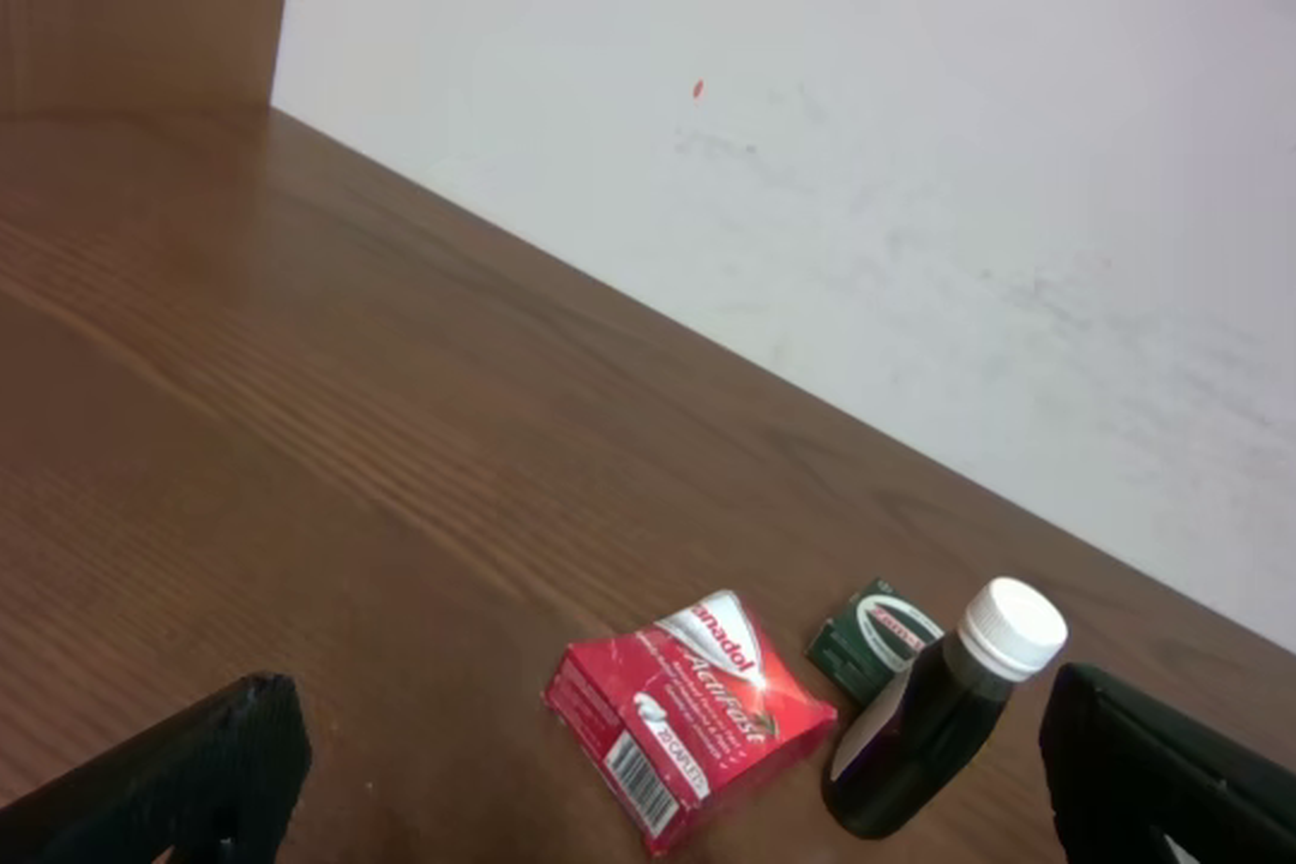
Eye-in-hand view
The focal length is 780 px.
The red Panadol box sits 10.7 inches from the camera.
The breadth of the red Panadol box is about 3.3 inches.
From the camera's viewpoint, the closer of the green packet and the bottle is the bottle.
